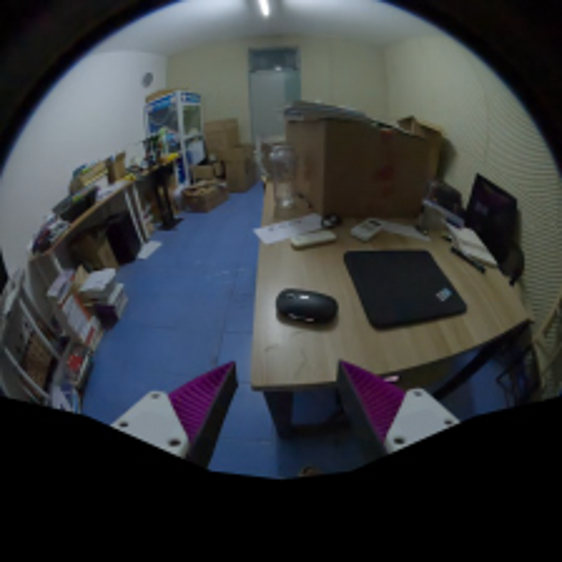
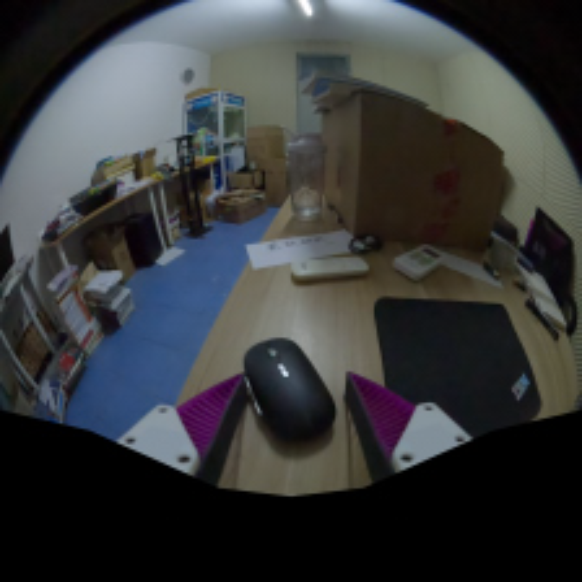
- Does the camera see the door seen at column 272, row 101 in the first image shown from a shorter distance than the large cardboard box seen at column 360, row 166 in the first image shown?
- No
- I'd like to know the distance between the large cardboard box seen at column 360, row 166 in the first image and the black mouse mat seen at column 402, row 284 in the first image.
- 36.8 cm
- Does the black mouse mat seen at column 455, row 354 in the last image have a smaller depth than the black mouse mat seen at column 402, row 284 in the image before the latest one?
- Yes
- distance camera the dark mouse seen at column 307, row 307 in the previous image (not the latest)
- 34.2 cm
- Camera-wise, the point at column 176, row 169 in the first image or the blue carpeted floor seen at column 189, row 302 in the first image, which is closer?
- The blue carpeted floor seen at column 189, row 302 in the first image
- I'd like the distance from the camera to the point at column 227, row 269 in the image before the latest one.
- 167.5 cm
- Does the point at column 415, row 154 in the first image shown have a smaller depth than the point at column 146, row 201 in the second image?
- Yes
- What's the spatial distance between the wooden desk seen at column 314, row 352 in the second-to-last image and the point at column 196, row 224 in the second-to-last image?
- 239.6 cm
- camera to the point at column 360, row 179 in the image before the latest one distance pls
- 57.4 cm
